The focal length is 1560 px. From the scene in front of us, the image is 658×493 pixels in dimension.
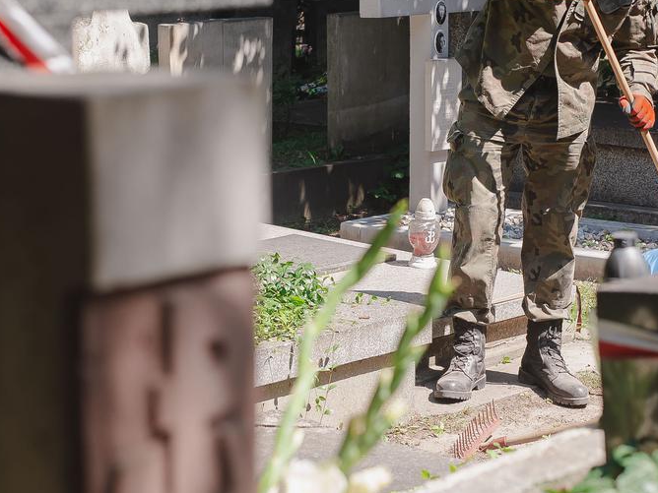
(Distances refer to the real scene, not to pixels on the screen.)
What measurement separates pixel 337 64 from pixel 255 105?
10.1m

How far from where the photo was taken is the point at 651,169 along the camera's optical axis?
9508mm

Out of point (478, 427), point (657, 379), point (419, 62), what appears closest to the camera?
point (657, 379)

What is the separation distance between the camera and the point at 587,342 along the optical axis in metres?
7.35

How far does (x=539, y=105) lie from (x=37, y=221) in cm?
465

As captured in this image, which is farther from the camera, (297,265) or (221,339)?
(297,265)

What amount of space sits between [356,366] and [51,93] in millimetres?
4722

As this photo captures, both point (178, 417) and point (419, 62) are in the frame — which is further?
point (419, 62)

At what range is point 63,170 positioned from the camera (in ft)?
5.46

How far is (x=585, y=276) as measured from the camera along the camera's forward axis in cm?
814

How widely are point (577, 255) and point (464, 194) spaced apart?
6.65ft

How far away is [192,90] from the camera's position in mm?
1704

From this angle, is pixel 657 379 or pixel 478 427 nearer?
pixel 657 379

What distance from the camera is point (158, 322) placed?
1749mm

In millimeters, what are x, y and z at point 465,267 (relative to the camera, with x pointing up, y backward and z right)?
(-85, -6421, 562)

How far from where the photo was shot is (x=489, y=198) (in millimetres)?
6295

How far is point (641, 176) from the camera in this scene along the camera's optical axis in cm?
957

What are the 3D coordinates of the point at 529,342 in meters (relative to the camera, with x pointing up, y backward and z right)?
(-0.41, -6.62, 0.85)

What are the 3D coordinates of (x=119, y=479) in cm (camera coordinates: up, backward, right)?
(-26, -173, -23)

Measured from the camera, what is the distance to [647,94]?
624 cm

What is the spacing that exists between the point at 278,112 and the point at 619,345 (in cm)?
1101

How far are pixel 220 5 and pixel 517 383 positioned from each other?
436cm

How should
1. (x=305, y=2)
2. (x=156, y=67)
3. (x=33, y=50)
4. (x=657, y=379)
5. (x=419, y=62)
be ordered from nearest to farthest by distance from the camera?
(x=33, y=50) < (x=657, y=379) < (x=419, y=62) < (x=156, y=67) < (x=305, y=2)
